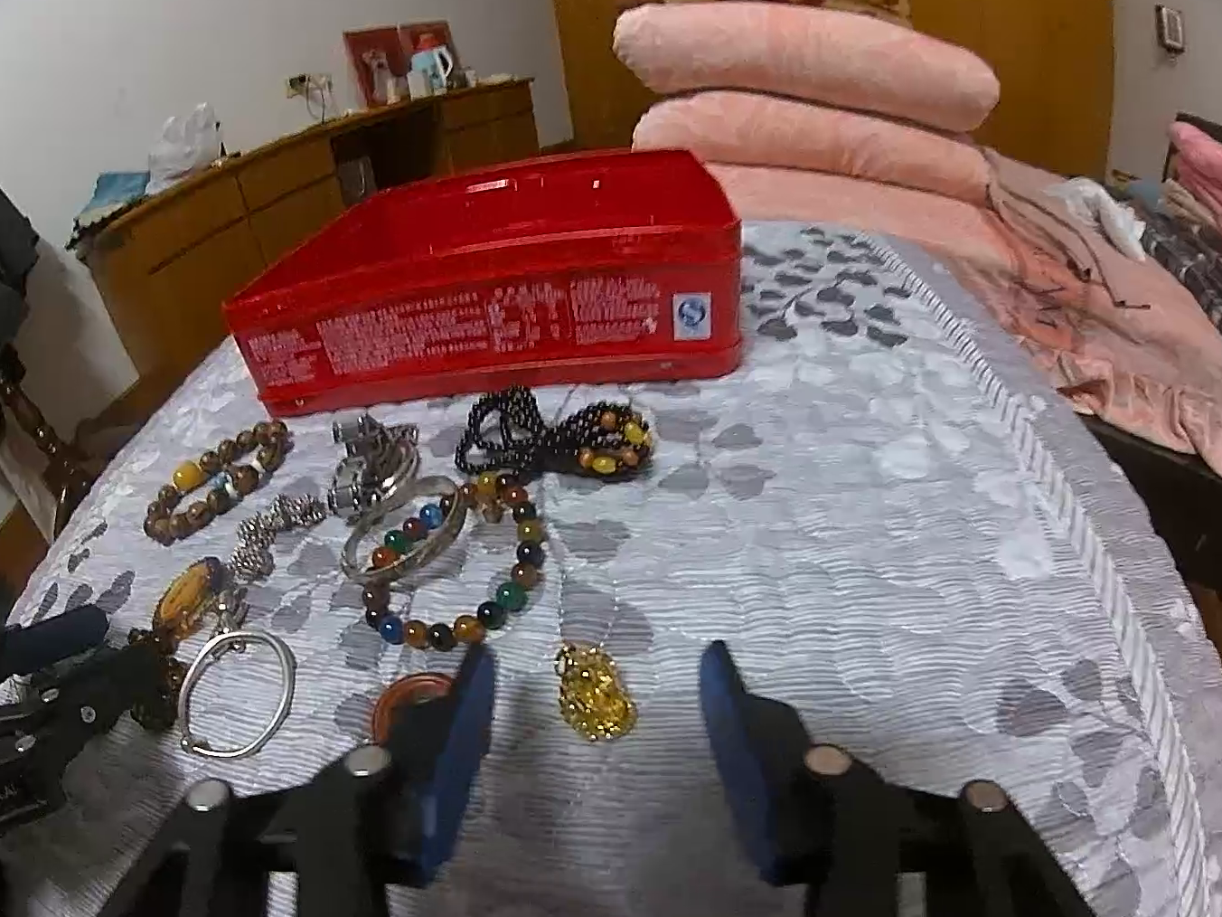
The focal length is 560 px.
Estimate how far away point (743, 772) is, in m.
0.08
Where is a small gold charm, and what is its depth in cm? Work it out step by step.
Position in the image: (597, 705)
Endpoints: (560, 706), (618, 675)
Size in the image = √((618 − 560)² + (706 − 675)²) = 66 px
Real size ≈ 1.6 cm
Distance from the camera = focal length × real size ÷ size in the image = 560 × 1.6 ÷ 66 = 13.6 cm
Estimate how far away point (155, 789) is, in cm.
11.9
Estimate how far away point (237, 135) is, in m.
1.37
